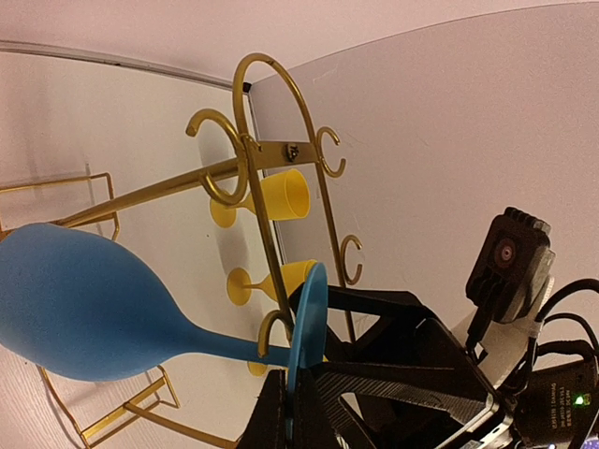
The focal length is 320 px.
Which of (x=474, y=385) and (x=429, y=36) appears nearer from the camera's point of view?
(x=474, y=385)

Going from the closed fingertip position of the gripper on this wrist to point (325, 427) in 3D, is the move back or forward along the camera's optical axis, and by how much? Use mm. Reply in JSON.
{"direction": "back", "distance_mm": 32}

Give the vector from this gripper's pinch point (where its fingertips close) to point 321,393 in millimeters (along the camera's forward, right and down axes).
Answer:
(11, 11, 11)

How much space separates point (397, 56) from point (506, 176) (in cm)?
34.6

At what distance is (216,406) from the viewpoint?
19.51 inches

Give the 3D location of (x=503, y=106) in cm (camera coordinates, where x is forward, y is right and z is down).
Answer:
(52.7, 43.7, -23.2)

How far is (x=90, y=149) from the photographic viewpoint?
0.371 metres

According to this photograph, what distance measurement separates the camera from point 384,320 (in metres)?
0.175

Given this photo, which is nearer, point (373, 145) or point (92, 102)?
point (92, 102)

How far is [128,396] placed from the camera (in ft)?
1.170

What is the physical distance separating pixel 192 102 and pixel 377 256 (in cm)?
52.2

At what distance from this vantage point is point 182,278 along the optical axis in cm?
49.2

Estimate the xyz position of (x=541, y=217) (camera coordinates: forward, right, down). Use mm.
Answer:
(530, 530, -3)

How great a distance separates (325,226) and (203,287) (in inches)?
13.43

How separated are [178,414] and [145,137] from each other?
448mm

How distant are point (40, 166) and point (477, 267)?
44.6 cm

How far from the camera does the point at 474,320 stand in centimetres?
14.8

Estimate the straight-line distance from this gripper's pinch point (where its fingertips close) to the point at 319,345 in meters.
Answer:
0.033

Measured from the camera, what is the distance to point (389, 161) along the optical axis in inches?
26.07

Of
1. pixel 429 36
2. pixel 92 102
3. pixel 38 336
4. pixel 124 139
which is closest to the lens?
pixel 38 336

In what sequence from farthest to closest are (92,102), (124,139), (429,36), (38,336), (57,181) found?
1. (429,36)
2. (124,139)
3. (92,102)
4. (57,181)
5. (38,336)

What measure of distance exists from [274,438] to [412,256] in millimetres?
680

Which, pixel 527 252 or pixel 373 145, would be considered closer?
pixel 527 252

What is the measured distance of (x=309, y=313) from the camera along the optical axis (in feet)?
0.368

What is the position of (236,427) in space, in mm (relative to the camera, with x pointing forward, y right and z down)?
(525, -106, 406)

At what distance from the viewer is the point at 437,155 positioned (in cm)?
61.4

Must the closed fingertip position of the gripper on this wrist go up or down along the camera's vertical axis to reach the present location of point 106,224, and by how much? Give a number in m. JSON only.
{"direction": "up", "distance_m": 0.045}
